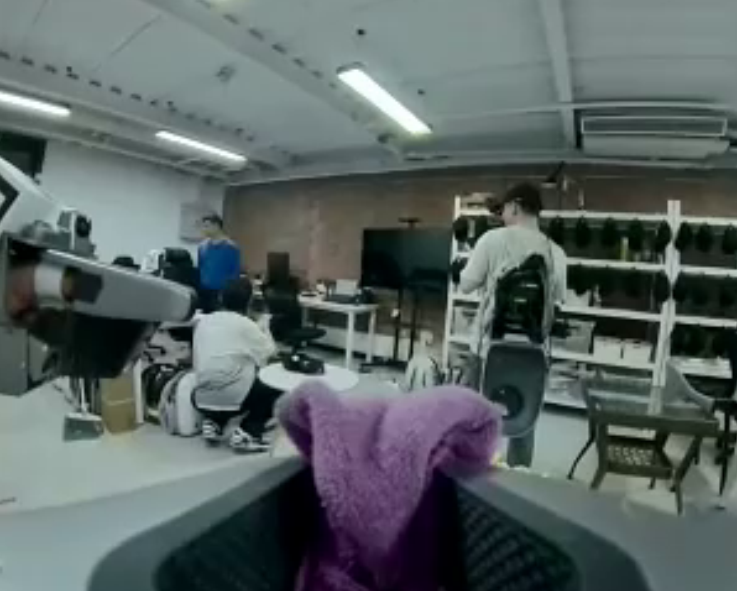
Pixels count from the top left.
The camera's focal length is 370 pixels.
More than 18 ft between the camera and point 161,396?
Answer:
no
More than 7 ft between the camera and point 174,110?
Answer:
yes
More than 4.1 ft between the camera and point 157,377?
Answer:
yes
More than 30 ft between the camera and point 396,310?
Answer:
no
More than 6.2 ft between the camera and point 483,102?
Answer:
yes
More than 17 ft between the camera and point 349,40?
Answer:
no
